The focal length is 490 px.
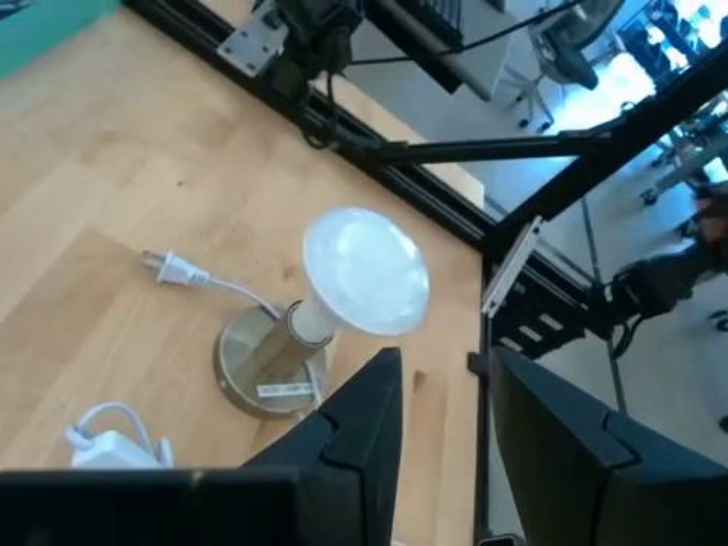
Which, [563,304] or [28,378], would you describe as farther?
[563,304]

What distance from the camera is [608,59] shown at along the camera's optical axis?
3927 mm

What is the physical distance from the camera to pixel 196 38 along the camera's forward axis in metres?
0.59

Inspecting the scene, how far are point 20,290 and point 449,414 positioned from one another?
392 millimetres

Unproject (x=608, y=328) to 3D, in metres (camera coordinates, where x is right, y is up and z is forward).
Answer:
(0.409, -0.092, 0.789)

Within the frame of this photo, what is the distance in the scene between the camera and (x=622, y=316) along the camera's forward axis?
30.15 inches

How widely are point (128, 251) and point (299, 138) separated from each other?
0.930 feet

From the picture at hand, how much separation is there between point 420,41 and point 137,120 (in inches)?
22.04

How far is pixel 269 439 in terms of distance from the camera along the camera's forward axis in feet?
1.29

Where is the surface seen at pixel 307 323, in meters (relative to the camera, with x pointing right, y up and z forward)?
(-0.042, -0.038, 0.370)

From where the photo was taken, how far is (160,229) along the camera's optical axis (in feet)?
1.45

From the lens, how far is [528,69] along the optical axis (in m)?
3.77

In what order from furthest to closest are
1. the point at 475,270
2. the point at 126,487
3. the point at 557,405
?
1. the point at 475,270
2. the point at 557,405
3. the point at 126,487

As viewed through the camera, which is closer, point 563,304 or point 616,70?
point 563,304

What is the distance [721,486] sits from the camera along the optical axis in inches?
1.49

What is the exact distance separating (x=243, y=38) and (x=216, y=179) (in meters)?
0.22

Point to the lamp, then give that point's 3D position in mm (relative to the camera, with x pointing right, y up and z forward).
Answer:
[358, 284], at (-3, -7, 301)

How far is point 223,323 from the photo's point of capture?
42.6 centimetres
